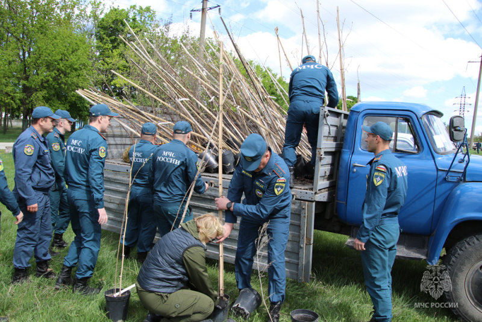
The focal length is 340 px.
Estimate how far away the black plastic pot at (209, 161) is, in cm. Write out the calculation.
Endpoints: (203, 151), (215, 172)
True size ≈ 33.5 cm
Size in pixels = √((215 - 203)² + (172 - 151)²) = 24 px
Distance from the camera = focal length × true size / size in pixels = 340 × 33.5 / 24 = 474.6 cm
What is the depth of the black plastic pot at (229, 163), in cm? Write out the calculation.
Endpoints: (227, 149), (227, 174)
True size ≈ 32.9 cm
Size in pixels = 174 - 149 = 25 px
Distance from the camera = focal length × true size / size in pixels = 340 × 32.9 / 25 = 447.4 cm
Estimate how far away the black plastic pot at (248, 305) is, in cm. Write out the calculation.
Endpoints: (252, 288), (237, 316)
True size ≈ 30.2 cm
Size in pixels = √((252 - 237)² + (316 - 288)²) = 32 px
Distance from the camera = focal length × true size / size in pixels = 340 × 30.2 / 32 = 320.9 cm
